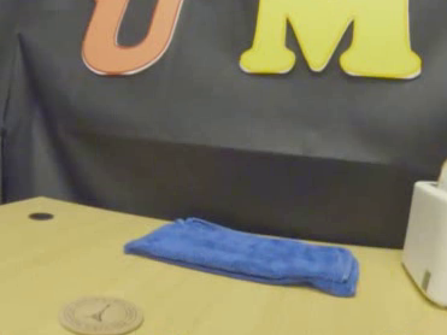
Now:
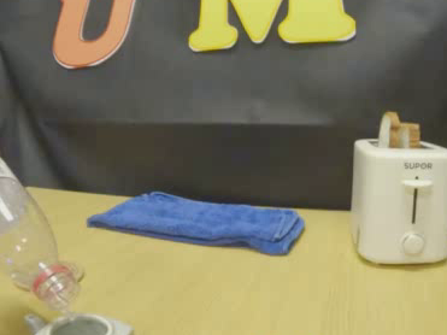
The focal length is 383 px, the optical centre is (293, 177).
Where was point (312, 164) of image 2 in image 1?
[363, 201]
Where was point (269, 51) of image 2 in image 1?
[326, 80]
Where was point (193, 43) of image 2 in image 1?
[245, 64]
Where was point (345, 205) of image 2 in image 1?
[396, 244]
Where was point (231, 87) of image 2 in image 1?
[283, 114]
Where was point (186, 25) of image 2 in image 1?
[237, 43]
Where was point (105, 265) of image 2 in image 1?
[163, 303]
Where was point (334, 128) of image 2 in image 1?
[390, 166]
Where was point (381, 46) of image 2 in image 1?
[444, 88]
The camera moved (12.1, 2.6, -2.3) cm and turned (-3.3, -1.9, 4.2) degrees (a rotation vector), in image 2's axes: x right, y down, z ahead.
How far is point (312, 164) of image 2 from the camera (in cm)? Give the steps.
Same point in image 1: (363, 201)
Lens distortion: small
Without the rotation = (363, 201) rotated by (3.3, 1.9, -4.2) degrees = (377, 173)
Disparity in x = 377 - 312 = 65 px
Pixels from centre = 377 - 293 = 84 px
Depth = (focal length * move right - pixels from centre * move ahead) / disparity = (383 * 12.1 - 84 * (-2.3)) / 65 = (4634.3 - (-193.2)) / 65 = 4827.5 / 65 = 74.3 cm
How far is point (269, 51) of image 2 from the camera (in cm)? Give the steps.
Same point in image 1: (326, 80)
Lens distortion: too large to triangulate
Depth ≈ 71.7 cm
